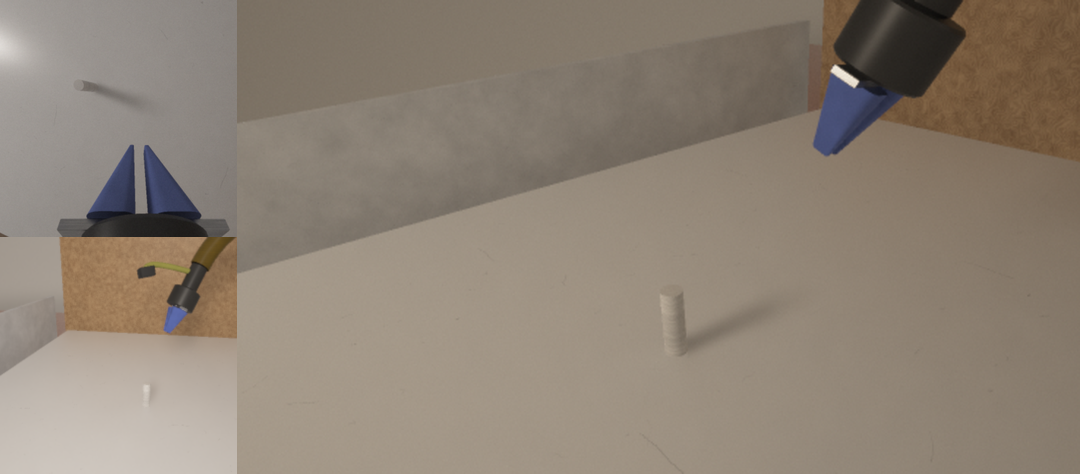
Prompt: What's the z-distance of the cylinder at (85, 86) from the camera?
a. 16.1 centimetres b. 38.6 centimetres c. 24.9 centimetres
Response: c

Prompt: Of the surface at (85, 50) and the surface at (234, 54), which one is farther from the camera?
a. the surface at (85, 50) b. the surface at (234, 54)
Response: a

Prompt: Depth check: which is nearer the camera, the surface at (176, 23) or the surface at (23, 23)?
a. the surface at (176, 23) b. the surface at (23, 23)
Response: a

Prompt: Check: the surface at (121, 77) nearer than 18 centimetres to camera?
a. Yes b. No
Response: b

